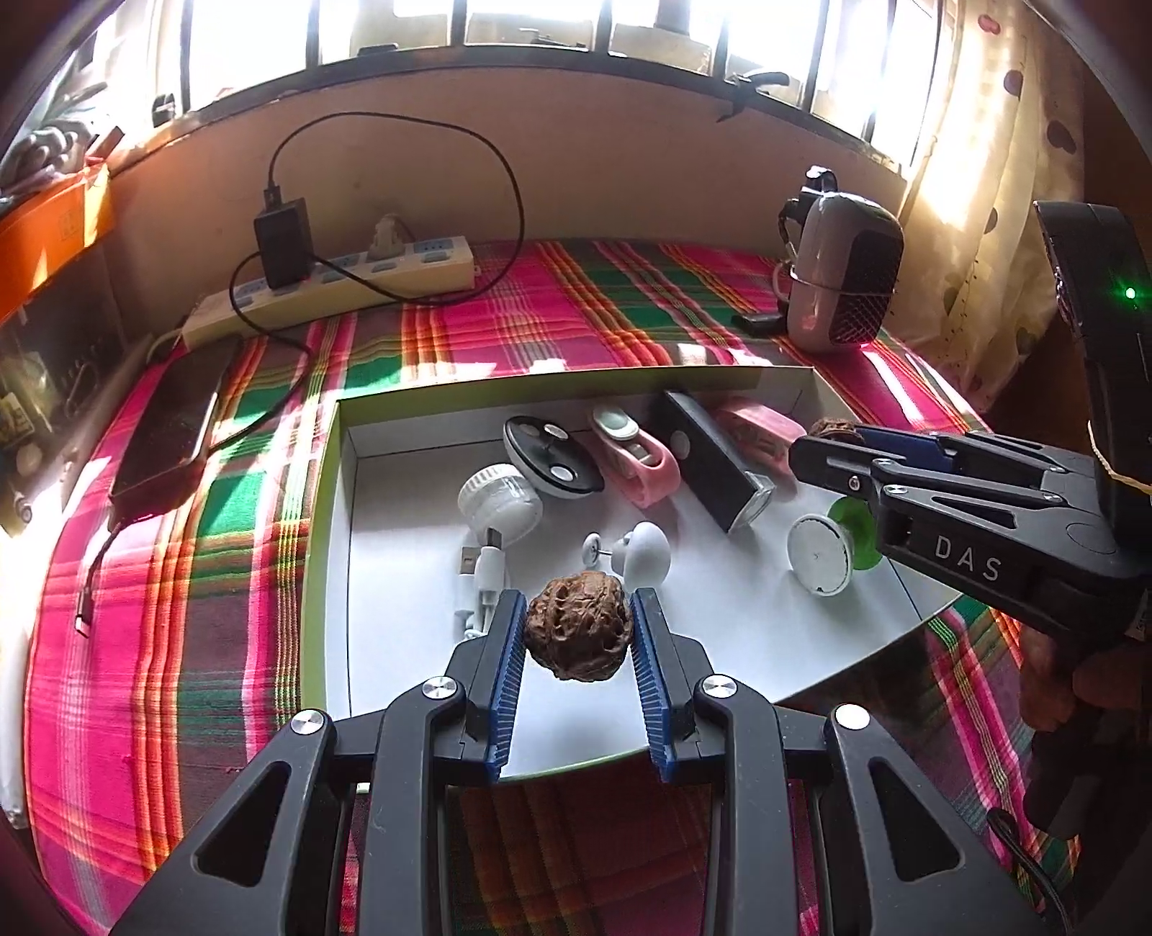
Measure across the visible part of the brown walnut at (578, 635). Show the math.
Real size ≈ 2.7 cm
Edges: (578, 574), (578, 680)
Apparent size = 680 - 574 = 106 px
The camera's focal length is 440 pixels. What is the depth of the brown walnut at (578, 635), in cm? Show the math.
Distance = focal length · real size / apparent size = 440 · 2.7 / 106 = 11.2 cm
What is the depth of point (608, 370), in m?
0.19
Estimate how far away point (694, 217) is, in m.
0.44
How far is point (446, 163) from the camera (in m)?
0.33
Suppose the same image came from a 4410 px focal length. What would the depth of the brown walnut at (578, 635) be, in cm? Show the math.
Distance = focal length · real size / apparent size = 4410 · 2.7 / 106 = 112.3 cm
